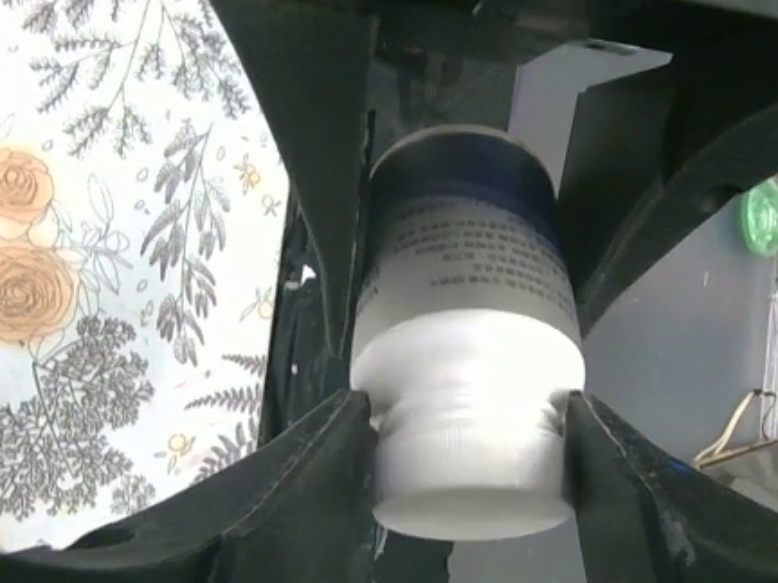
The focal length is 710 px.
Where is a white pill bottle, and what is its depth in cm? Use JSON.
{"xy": [469, 367], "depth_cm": 13.2}
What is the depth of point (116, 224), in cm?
29.7
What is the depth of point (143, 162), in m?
0.303
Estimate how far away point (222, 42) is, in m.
0.324
